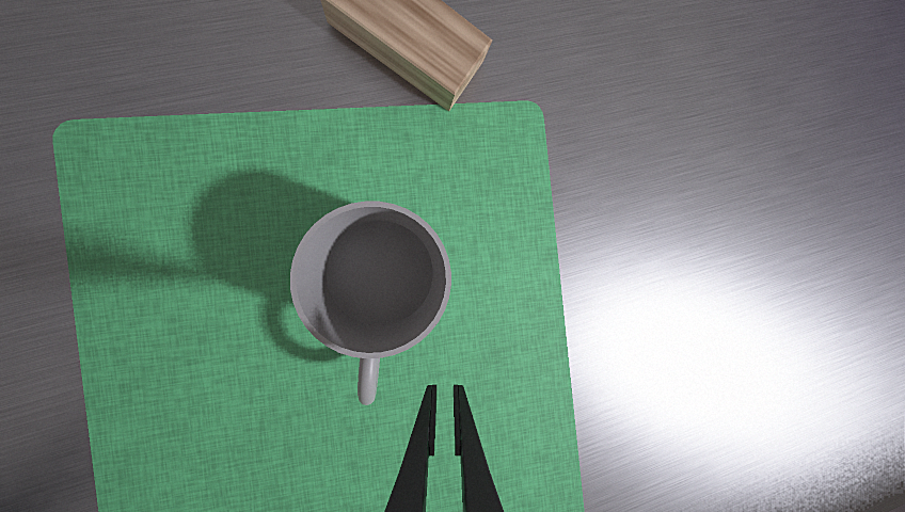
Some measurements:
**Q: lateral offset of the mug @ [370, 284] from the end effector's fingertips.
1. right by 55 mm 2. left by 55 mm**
2

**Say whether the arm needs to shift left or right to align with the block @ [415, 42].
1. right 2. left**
2

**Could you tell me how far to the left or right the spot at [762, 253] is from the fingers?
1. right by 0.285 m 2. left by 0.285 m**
1

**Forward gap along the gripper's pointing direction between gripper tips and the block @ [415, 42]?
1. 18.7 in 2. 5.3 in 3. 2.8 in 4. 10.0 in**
2

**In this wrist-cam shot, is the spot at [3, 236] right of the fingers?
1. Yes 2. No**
2

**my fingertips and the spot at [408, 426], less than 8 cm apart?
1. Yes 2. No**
2

